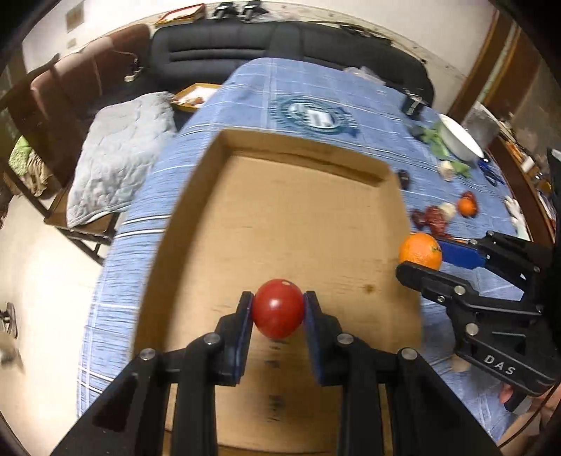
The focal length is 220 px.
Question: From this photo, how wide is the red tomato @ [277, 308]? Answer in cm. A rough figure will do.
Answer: Just about 3 cm.

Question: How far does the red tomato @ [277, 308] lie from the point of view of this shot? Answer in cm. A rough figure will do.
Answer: Its depth is about 10 cm.

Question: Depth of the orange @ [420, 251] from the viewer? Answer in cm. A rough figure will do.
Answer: Roughly 13 cm.

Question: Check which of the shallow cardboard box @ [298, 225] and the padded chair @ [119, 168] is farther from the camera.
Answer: The padded chair is the farther one.

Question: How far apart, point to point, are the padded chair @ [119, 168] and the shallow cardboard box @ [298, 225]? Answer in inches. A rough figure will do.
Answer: About 21 in apart.

